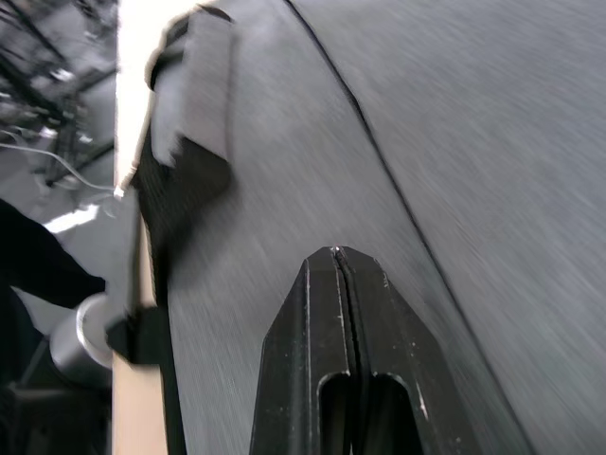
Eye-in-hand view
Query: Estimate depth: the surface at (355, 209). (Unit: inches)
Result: 4
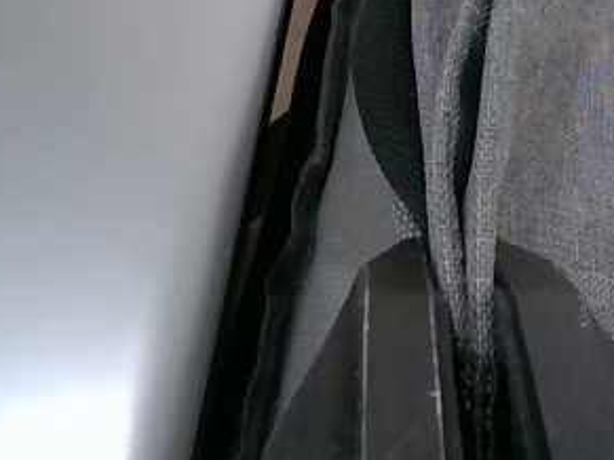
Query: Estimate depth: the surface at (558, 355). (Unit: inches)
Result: 3
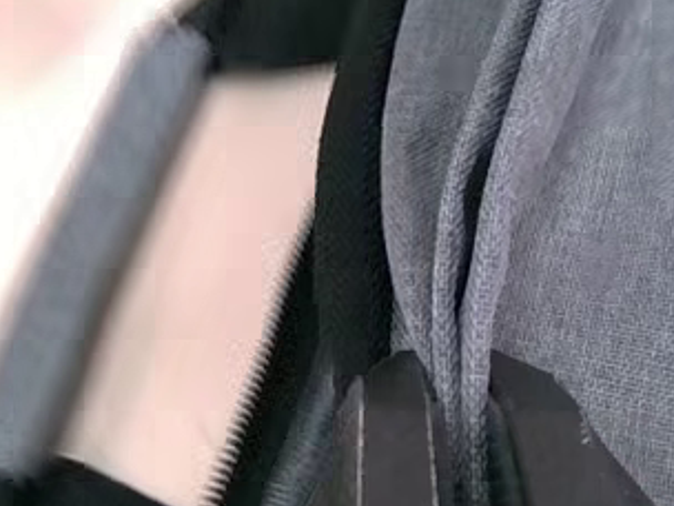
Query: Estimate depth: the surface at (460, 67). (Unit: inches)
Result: 4
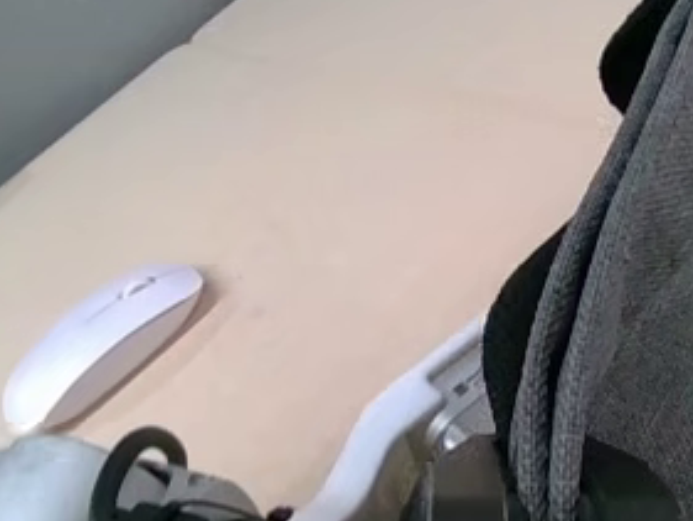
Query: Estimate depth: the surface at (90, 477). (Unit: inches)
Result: 8
